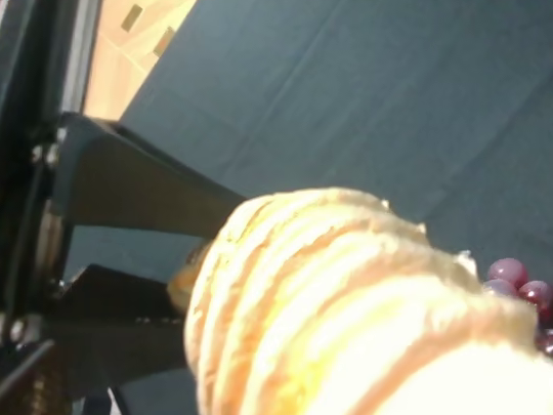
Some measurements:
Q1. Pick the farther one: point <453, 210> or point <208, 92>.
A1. Point <208, 92>

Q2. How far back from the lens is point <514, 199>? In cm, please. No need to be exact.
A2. Around 35 cm

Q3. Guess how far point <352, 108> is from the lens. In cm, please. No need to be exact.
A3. Around 45 cm

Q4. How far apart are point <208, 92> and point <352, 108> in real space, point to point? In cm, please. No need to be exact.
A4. Around 18 cm

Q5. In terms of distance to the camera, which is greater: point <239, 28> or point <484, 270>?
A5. Point <239, 28>

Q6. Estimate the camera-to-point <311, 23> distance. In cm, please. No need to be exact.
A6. Around 52 cm

